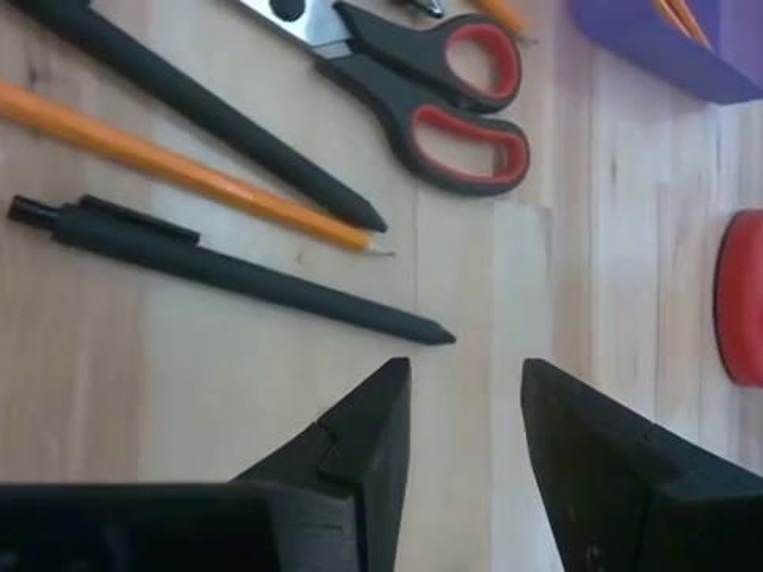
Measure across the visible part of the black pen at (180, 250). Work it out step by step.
Real size ≈ 13.7 cm
Opposite edges: (12, 201), (441, 326)
Apparent size = √((441 - 12)² + (326 - 201)²) = 447 px
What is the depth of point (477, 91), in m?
0.207
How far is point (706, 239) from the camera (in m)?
0.381
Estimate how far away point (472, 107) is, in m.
0.211
